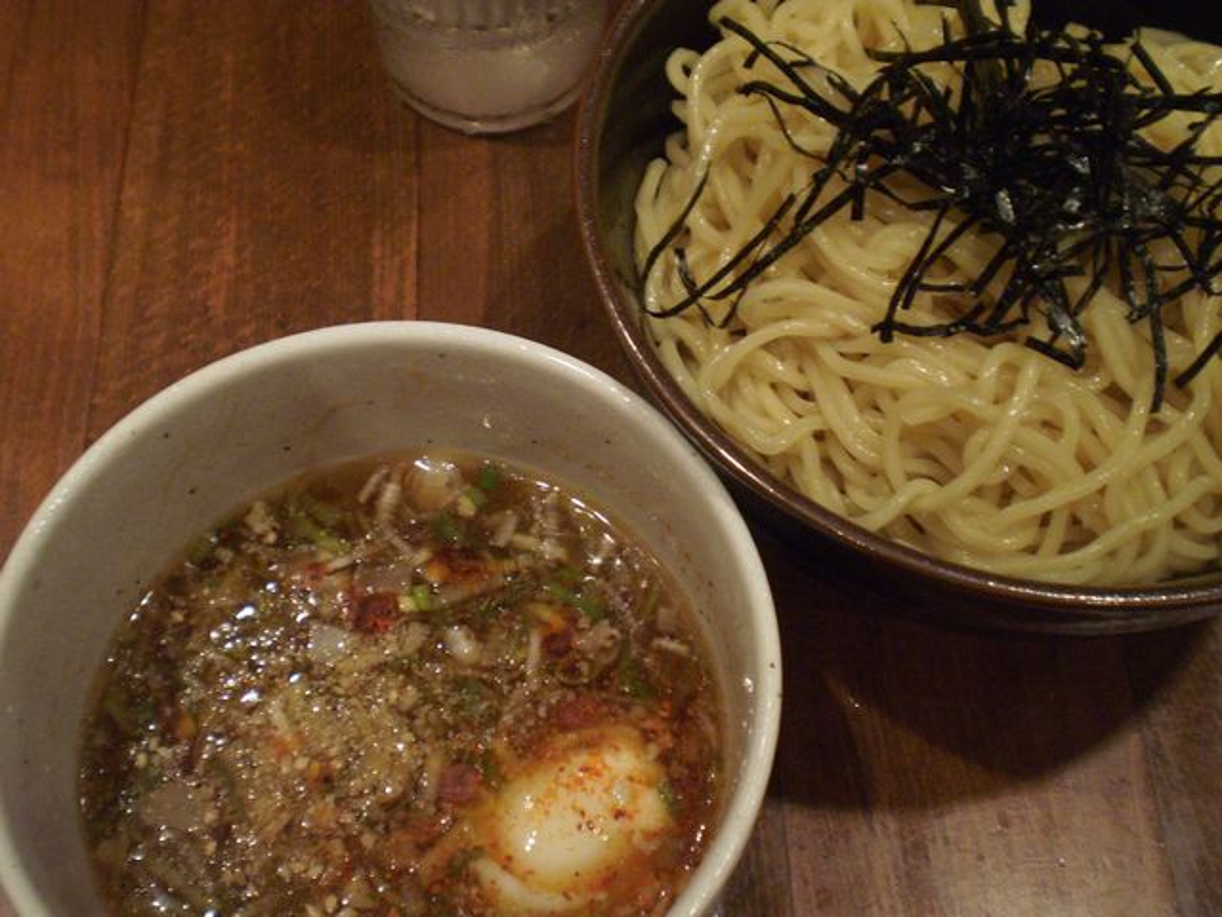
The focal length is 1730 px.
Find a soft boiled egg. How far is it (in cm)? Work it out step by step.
Pixel: (571, 824)
Edges: (487, 896), (650, 755)
Size in pixels = sqrt((650 - 487)^2 + (896 - 755)^2) = 216 px
Actual size: about 3.9 cm
Depth = focal length * actual size / size in pixels = 1730 * 3.9 / 216 = 31.2 cm
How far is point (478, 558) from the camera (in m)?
0.343
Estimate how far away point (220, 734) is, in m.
0.318
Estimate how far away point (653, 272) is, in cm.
36.7
